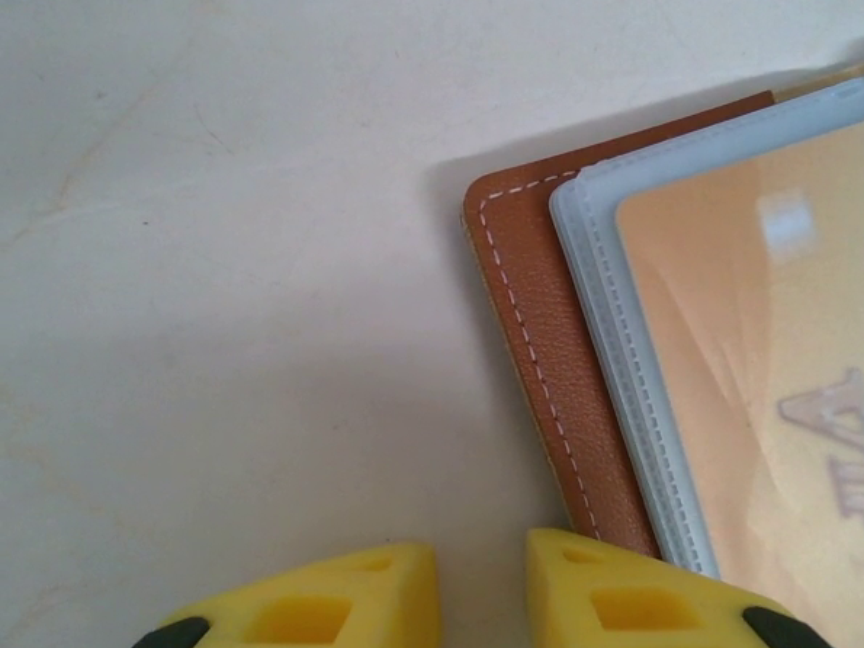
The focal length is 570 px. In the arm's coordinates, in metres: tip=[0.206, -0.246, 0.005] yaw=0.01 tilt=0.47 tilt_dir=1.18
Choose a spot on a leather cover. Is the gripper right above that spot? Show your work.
Leather cover: at (508, 221)
Going straight down, the gripper lands at: (474, 553)
Gap right in the image ≈ 0.003 m
Gap up in the image ≈ 0.052 m
Image right, in the arm's axes = (cos(yaw), sin(yaw)) = (cos(0.01), sin(0.01)) = (1.000, 0.010)
Image up, in the arm's axes = (-sin(yaw), cos(yaw)) = (-0.010, 1.000)
Move = gap right * image right + gap up * image up = 0.003 * (1.000, 0.010) + 0.052 * (-0.010, 1.000) = (0.002, 0.052) m
Goal = tip + move = (0.206, -0.246) + (0.002, 0.052) = (0.208, -0.194) m
Distance to move = sqrt(0.002^2 + 0.052^2) = 0.052 m
Lined up (within 0.02 m)? 0.052 >= 0.02, so no
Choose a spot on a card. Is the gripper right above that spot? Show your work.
Card: at (779, 265)
Going straight down, the gripper lands at: (474, 553)
Gap right in the image ≈ 0.042 m
Gap up in the image ≈ 0.046 m
Image right, in the arm's axes = (cos(yaw), sin(yaw)) = (cos(0.01), sin(0.01)) = (1.000, 0.010)
Image up, in the arm's axes = (-sin(yaw), cos(yaw)) = (-0.010, 1.000)
Move = gap right * image right + gap up * image up = 0.042 * (1.000, 0.010) + 0.046 * (-0.010, 1.000) = (0.042, 0.046) m
Goal = tip + move = (0.206, -0.246) + (0.042, 0.046) = (0.248, -0.200) m
Distance to move = sqrt(0.042^2 + 0.046^2) = 0.062 m
Lined up (within 0.02 m)? 0.062 >= 0.02, so no
